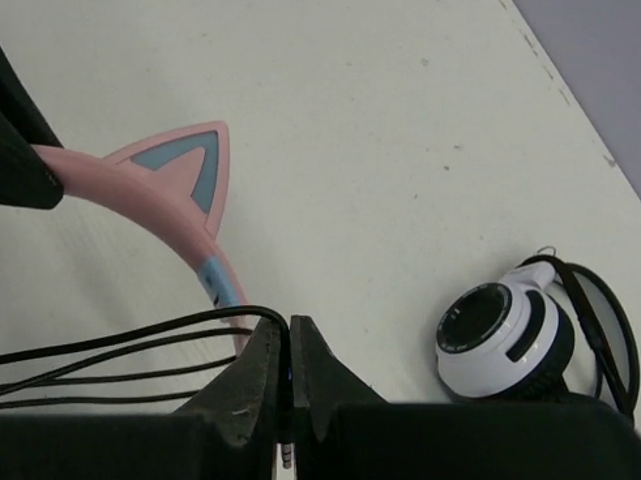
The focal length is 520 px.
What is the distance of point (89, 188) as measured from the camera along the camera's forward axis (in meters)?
0.19

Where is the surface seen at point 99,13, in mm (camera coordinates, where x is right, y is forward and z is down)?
(-169, 381, -174)

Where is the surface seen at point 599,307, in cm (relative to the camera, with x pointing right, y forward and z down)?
(24.7, 46.7, 6.0)

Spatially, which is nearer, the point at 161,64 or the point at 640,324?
the point at 161,64

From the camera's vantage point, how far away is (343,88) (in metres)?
0.45

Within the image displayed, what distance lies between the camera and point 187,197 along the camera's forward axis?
0.20 m

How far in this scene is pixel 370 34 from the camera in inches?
18.89

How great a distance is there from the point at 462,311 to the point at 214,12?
0.31 metres

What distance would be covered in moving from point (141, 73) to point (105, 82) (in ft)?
0.09

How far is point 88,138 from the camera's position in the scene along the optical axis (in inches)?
13.98

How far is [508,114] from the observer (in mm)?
524

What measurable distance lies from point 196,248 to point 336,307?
221 millimetres

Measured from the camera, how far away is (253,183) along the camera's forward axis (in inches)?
15.63

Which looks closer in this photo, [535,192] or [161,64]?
[161,64]

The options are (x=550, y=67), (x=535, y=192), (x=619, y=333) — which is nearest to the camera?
(x=619, y=333)

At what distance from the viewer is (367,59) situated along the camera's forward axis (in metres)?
0.47

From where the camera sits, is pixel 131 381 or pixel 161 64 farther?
pixel 161 64

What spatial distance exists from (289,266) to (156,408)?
0.14 meters

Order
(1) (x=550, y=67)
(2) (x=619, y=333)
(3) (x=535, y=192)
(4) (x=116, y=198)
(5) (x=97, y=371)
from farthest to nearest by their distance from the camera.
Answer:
(1) (x=550, y=67) > (3) (x=535, y=192) > (2) (x=619, y=333) > (5) (x=97, y=371) > (4) (x=116, y=198)

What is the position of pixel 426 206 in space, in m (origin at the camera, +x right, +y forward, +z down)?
(0.092, 0.456, -0.029)

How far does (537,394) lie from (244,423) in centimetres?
32.6

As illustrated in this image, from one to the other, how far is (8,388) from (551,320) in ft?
1.14

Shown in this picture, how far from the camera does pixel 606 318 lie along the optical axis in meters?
0.47
